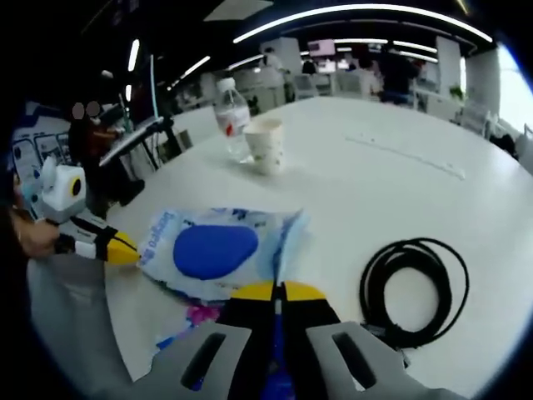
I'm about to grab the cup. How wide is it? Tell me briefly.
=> 5 cm, roughly.
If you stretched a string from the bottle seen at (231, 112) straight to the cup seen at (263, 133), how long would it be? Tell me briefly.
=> It comes to 9 cm.
